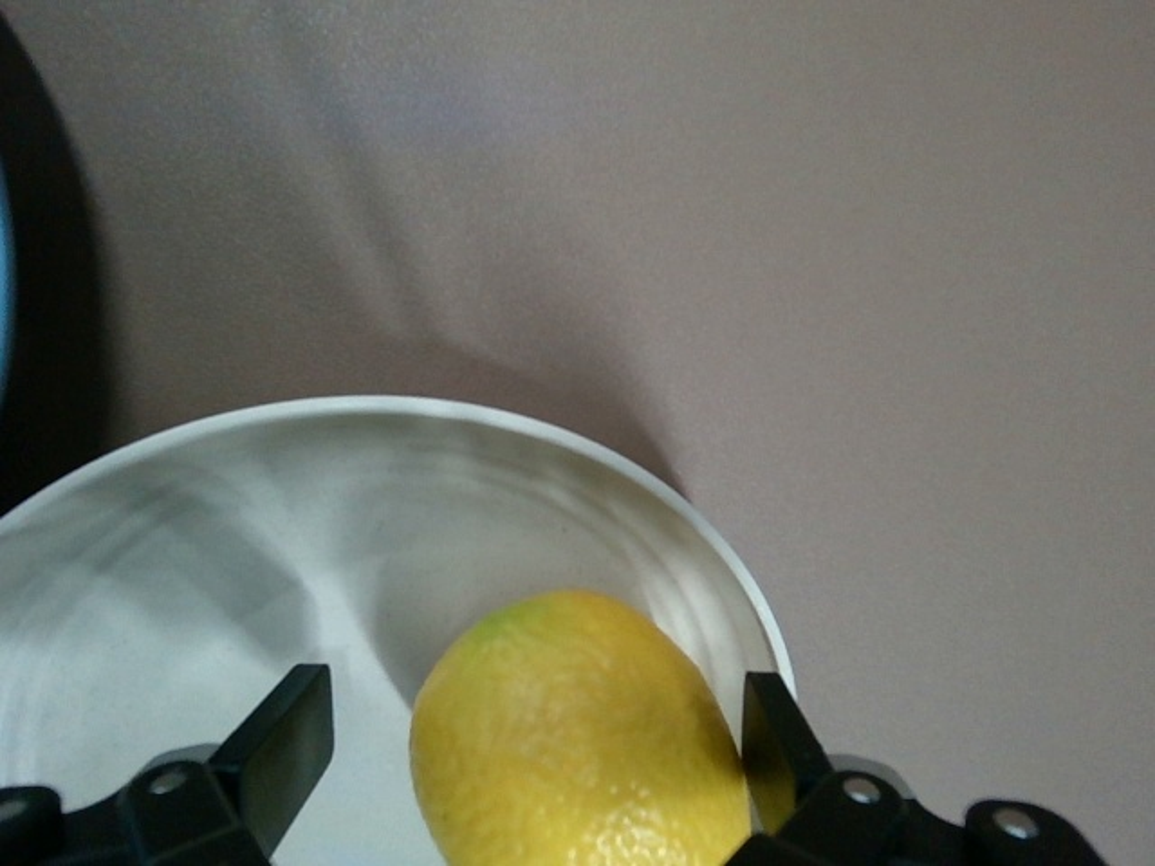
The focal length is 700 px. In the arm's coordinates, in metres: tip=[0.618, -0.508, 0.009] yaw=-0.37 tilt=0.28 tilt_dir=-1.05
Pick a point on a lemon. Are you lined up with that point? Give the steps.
Lemon: pixel (578, 740)
Going straight down, the gripper lands at: (532, 679)
Offset right in the image ~ 0.001 m
Offset up in the image ~ 0.020 m, after correcting for the viewing angle (in raw pixels, the point is below the landing spot)
Image right, in the arm's axes = (cos(yaw), sin(yaw)) = (cos(-0.37), sin(-0.37)) = (0.932, -0.362)
Image up, in the arm's axes = (-sin(yaw), cos(yaw)) = (0.362, 0.932)
Move = offset right * image right + offset up * image up = 0.001 * (0.932, -0.362) + 0.020 * (0.362, 0.932) = (0.008, 0.018) m
New position = tip + move = (0.618, -0.508) + (0.008, 0.018) = (0.626, -0.490) m
Distance to move = sqrt(0.008**2 + 0.018**2) = 0.01970 m
Lined up (within 0.02 m)? 0.01970 < 0.02, so yes
